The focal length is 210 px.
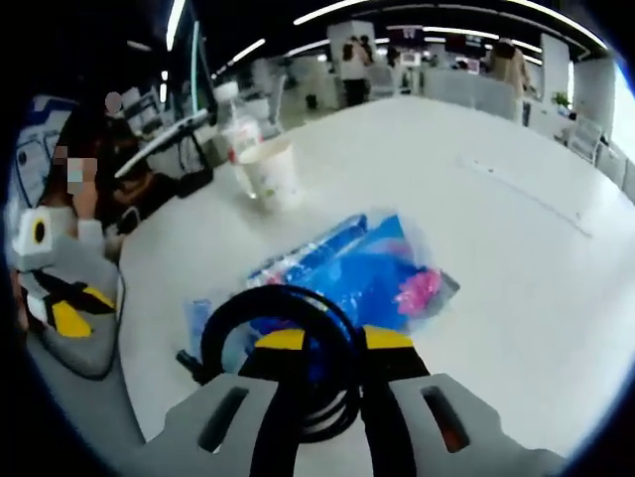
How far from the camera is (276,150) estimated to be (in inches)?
9.38

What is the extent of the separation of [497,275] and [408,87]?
10.005ft

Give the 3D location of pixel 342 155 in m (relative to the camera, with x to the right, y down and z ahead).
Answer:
(0.028, -0.137, 0.356)

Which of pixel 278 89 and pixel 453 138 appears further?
pixel 278 89

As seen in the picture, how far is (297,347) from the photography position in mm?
82

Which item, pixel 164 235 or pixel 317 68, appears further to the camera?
pixel 317 68

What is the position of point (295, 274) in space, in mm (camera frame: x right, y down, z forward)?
(-26, 34, 167)

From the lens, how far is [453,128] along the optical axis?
0.408 m

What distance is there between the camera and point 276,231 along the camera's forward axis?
24.2 centimetres

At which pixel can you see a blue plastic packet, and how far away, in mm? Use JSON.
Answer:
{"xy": [367, 268], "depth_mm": 144}

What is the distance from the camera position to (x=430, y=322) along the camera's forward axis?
0.137 metres

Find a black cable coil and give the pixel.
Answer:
(279, 295)

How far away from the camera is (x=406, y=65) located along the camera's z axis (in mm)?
2089

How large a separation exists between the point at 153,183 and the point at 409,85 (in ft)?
10.164

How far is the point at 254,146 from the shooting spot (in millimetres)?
252

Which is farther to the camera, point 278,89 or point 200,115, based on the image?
point 278,89

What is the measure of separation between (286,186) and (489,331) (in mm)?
255

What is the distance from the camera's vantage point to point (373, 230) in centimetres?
15.1

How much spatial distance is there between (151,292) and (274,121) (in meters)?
1.401

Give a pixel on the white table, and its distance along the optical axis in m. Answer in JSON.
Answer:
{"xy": [497, 248], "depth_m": 0.165}
